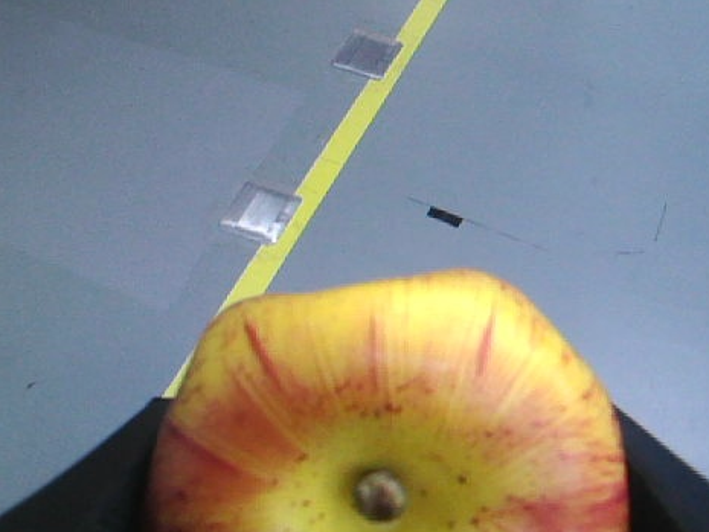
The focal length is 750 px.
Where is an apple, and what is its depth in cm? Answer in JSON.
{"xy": [386, 474], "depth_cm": 9.4}
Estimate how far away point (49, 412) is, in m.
1.207
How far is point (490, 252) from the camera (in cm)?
130.9
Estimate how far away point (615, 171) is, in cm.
138.4
